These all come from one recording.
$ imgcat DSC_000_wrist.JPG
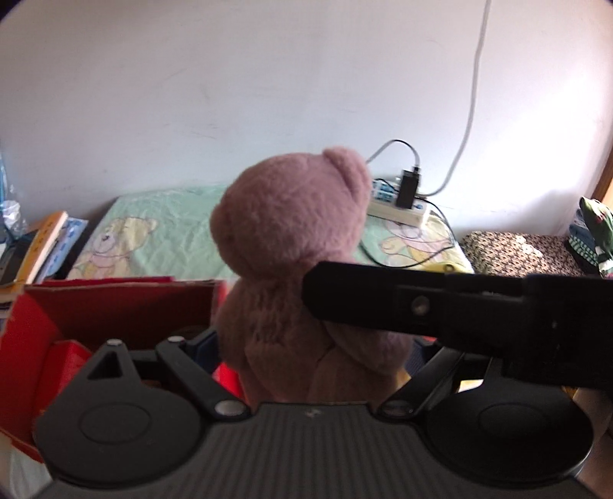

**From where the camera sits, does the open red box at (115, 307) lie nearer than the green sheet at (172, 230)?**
yes

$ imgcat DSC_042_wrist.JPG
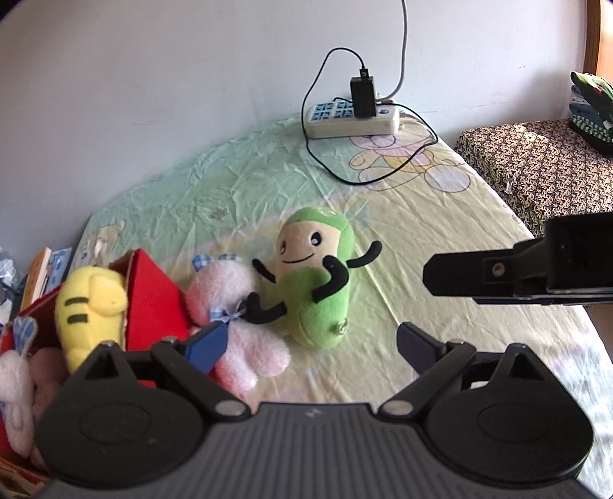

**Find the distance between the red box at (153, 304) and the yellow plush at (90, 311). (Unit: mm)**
61

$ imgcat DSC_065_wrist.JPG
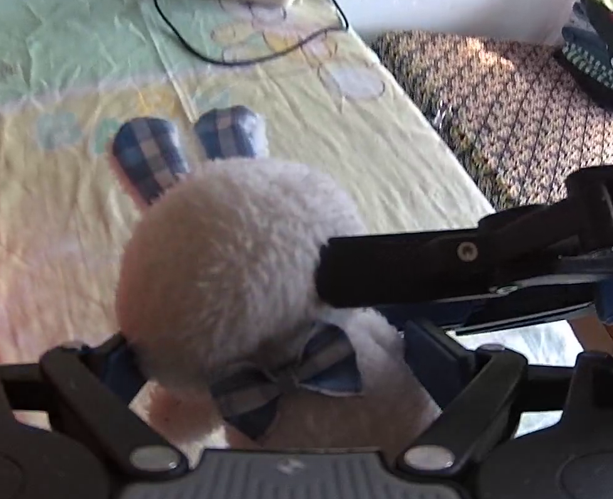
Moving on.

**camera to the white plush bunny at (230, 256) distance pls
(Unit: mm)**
102

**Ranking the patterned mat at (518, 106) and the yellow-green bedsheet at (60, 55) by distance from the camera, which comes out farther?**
patterned mat

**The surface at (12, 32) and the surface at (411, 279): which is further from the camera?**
surface at (12, 32)

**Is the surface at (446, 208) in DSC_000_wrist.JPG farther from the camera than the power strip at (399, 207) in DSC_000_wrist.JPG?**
yes

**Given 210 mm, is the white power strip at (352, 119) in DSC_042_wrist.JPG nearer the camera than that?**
no

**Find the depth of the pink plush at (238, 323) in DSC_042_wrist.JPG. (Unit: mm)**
229

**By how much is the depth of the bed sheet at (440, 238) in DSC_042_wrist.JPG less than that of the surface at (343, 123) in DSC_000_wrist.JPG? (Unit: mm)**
308

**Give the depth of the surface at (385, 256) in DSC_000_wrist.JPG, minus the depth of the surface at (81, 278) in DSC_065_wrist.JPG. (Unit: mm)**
220

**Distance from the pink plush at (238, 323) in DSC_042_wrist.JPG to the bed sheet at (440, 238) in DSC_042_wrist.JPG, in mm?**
223

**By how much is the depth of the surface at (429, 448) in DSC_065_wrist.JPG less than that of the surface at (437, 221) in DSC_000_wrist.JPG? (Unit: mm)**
492

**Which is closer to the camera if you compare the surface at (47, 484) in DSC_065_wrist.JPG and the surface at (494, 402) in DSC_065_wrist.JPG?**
surface at (47, 484) in DSC_065_wrist.JPG

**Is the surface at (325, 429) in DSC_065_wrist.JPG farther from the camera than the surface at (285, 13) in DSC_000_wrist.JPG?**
no

